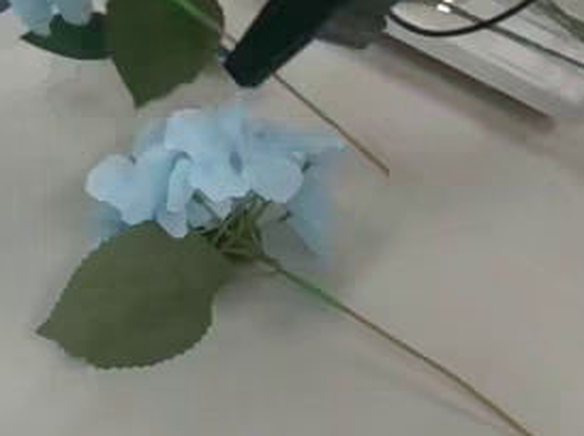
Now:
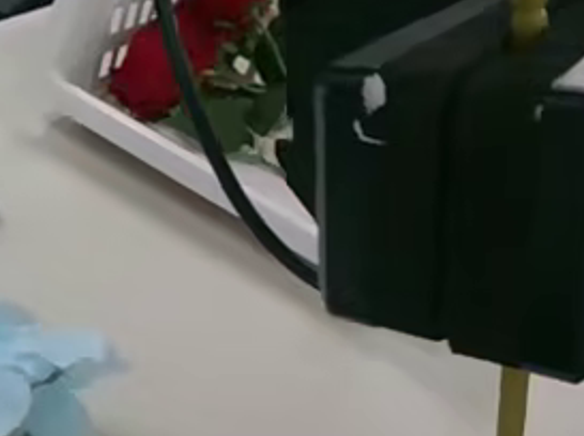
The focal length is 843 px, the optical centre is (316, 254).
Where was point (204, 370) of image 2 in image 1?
[404, 171]
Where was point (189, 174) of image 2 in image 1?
hidden
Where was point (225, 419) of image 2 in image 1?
[424, 206]
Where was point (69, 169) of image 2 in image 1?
hidden
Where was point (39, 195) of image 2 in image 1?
hidden
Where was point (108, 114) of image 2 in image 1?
out of view
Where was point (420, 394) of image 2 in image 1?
[580, 186]
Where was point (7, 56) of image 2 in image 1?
out of view
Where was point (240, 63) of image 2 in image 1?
out of view
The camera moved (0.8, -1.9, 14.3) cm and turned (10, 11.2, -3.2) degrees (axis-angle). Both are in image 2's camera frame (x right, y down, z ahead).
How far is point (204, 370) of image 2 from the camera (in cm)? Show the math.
In image 1: (404, 171)
Lens distortion: small
Corrected for the turn = (404, 171) rotated by (-10, -11.2, 3.2) degrees = (239, 319)
Parallax in y = 319 - 370 = -51 px
Pixels from centre = 319 - 254 = 65 px
Depth = (focal length * move down - pixels from centre * move ahead) / parallax = (843 * (-1.9) - 65 * 14.3) / (-51) = (-1601.7 - 929.5) / (-51) = -2531.2 / (-51) = 49.6 cm
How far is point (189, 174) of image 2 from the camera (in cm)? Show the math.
In image 1: hidden, so can't triangulate
Estimated depth ≈ 61.8 cm
